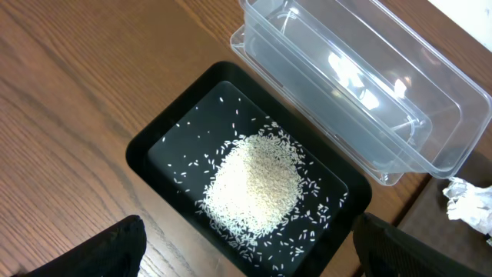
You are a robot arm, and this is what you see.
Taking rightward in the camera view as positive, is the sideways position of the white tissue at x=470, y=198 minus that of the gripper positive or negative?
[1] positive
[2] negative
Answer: [1]
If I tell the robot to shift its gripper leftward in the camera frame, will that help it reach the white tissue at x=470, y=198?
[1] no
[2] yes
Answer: [1]
